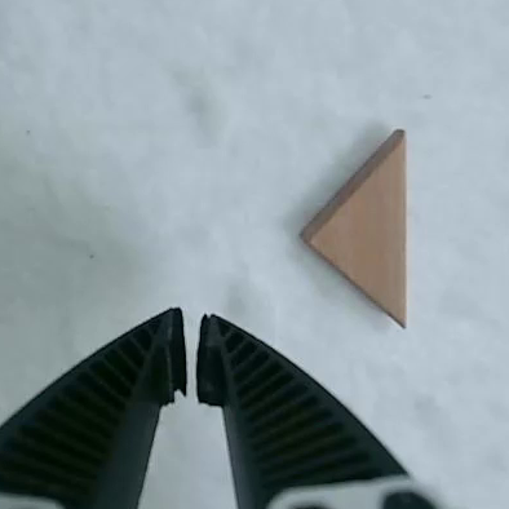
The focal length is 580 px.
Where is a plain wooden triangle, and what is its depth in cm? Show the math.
Position in the image: (368, 230)
Endpoints: (304, 228), (406, 228)
Apparent span = 406 - 304 = 102 px
Real span ≈ 2.4 cm
Distance = focal length × real span / apparent span = 580 × 2.4 / 102 = 13.6 cm
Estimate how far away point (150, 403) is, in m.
0.11
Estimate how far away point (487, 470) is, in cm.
15.9
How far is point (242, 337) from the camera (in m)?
0.12
